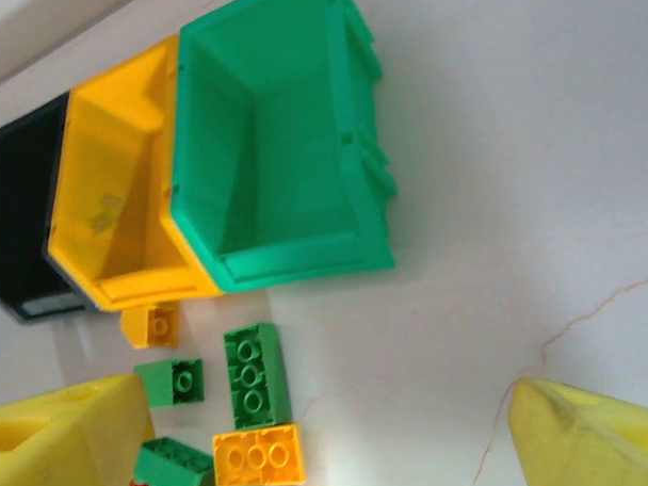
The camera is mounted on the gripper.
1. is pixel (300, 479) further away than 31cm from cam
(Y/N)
N.
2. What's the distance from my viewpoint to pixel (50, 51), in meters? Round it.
It's 0.57m away.
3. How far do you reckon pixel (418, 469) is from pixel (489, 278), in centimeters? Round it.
Around 11cm.
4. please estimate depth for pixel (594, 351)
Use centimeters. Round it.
It's about 21cm away.
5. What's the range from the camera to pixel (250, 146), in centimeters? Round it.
Close to 33cm.
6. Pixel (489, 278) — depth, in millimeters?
Depth: 236mm.
